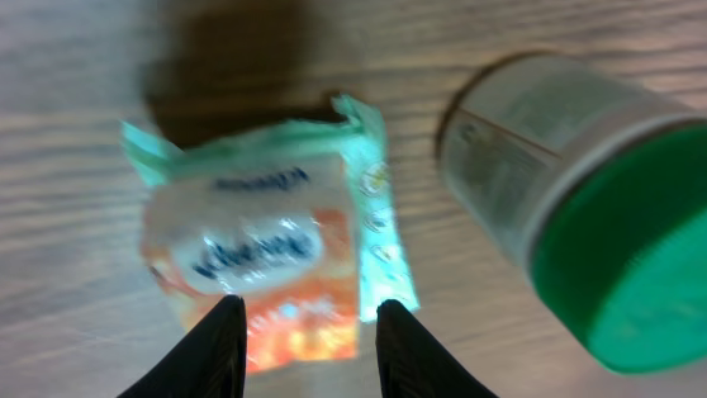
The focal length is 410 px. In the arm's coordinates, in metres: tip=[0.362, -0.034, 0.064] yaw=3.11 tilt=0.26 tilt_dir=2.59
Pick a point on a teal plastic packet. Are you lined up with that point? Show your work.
Teal plastic packet: pixel (292, 142)
Going straight down, the gripper lands at: (295, 245)
Error right in the picture: about 0.004 m
Error up in the picture: about 0.020 m
Picture right, in the arm's axes = (cos(yaw), sin(yaw)) = (cos(3.11), sin(3.11)) = (-1.000, 0.032)
Picture up, in the arm's axes = (-sin(yaw), cos(yaw)) = (-0.032, -1.000)
Move = error right * picture right + error up * picture up = 0.004 * (-1.000, 0.032) + 0.020 * (-0.032, -1.000) = (-0.005, -0.020) m
Goal = tip + move = (0.362, -0.034) + (-0.005, -0.020) = (0.357, -0.054) m
Distance to move = sqrt((-0.005)^2 + (-0.020)^2) = 0.021 m
Lined up (within 0.02 m)? 0.021 >= 0.02, so no
